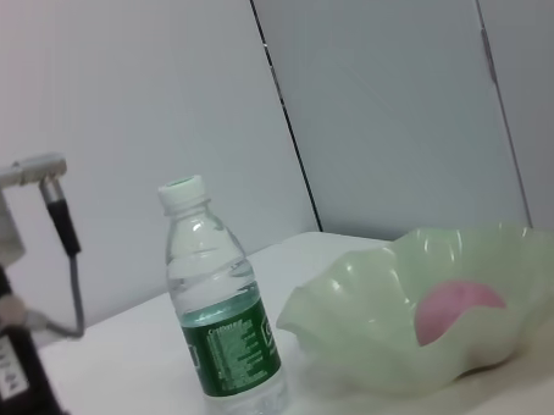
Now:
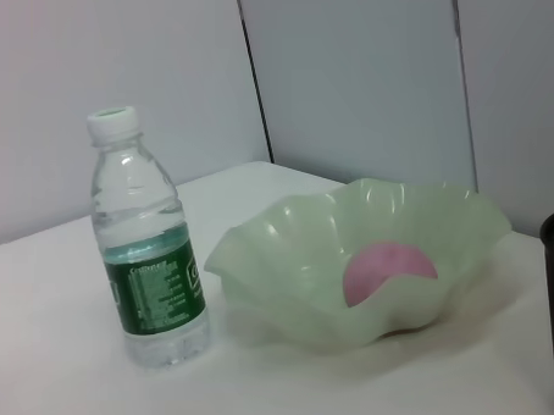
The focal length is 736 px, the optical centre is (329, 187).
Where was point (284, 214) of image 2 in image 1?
[346, 270]
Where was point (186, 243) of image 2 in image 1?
[258, 302]
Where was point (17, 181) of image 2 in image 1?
[81, 271]
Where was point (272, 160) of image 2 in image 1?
[321, 229]
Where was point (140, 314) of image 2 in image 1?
[221, 375]
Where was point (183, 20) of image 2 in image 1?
[226, 103]
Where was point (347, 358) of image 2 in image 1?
[428, 400]
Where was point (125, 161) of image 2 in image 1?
[195, 227]
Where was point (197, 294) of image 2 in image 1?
[272, 352]
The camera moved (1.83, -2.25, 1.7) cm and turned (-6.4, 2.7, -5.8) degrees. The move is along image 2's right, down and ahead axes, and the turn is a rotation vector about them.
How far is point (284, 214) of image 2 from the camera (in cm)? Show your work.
Match in image 1: (346, 270)
Lens distortion: small
Corrected for the turn = (346, 270) rotated by (6.4, -2.7, 5.8) degrees = (307, 187)
Parallax in y = 187 - 214 = -27 px
Pixels from centre = 187 - 187 = 0 px
Depth = (focal length * move down - pixels from centre * move ahead) / parallax = (736 * (-2.25) - 0 * 1.7) / (-27) = (-1656 - 0) / (-27) = -1656 / (-27) = 61.3 cm
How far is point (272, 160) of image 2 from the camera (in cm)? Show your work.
Match in image 1: (321, 229)
Lens distortion: small
Corrected for the turn = (321, 229) rotated by (6.4, -2.7, 5.8) degrees = (286, 144)
Parallax in y = 144 - 160 = -16 px
Pixels from centre = 144 - 187 = -43 px
Depth = (focal length * move down - pixels from centre * move ahead) / parallax = (736 * (-2.25) - (-43) * 1.7) / (-16) = (-1656 - (-73.1)) / (-16) = -1582.9 / (-16) = 98.9 cm
